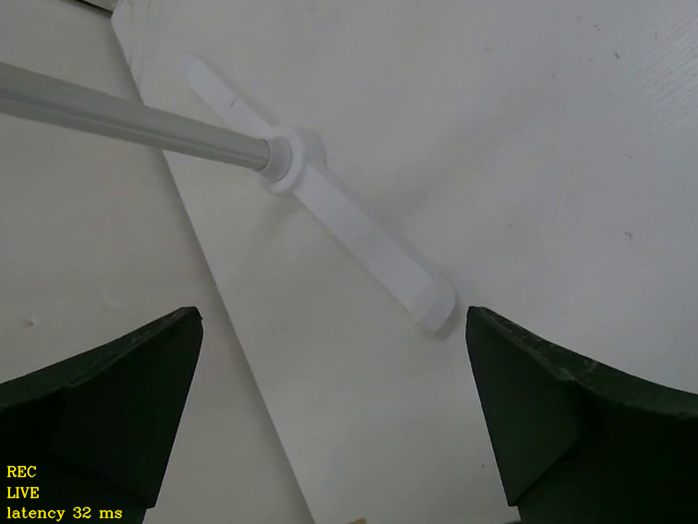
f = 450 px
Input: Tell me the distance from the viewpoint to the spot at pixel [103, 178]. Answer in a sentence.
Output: The spot at pixel [103, 178] is at a depth of 44.8 cm.
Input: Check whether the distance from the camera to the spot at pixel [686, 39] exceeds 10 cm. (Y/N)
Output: Y.
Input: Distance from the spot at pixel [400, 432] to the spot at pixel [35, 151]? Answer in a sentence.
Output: A straight line from the spot at pixel [35, 151] to the spot at pixel [400, 432] would be 41.1 cm long.
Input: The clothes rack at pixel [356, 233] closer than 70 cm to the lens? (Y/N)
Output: Y.
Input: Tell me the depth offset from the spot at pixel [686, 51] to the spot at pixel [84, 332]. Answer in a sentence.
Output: Seen from the camera, the spot at pixel [84, 332] lies further off than the spot at pixel [686, 51] by about 14.2 cm.
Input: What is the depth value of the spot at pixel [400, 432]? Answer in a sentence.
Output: The camera sees the spot at pixel [400, 432] at a depth of 32.1 cm.
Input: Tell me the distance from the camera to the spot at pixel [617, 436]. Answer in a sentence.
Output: Looking through the camera, the spot at pixel [617, 436] is about 6.6 cm away.
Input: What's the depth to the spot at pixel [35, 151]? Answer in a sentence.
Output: By my estimate, the spot at pixel [35, 151] is 41.4 cm from the camera.
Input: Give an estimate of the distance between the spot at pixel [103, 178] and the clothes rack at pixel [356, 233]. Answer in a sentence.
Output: The clothes rack at pixel [356, 233] lies at a distance from the spot at pixel [103, 178] of about 29.3 cm.
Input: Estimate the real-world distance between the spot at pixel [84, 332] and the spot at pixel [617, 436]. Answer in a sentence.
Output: The 3D distance between the spot at pixel [84, 332] and the spot at pixel [617, 436] comes to 38.4 cm.
